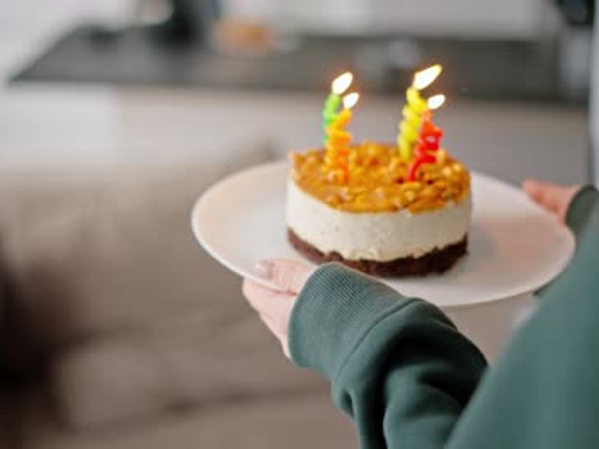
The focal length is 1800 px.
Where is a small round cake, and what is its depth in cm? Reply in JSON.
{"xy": [378, 210], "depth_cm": 125.0}
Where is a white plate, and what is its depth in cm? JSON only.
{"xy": [475, 279], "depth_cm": 123.7}
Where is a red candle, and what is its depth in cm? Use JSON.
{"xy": [426, 145], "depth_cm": 125.2}
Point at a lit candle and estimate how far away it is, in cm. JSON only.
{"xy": [414, 109], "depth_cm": 123.2}
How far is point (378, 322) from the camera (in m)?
1.097
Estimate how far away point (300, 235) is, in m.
1.278
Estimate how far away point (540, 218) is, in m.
1.298
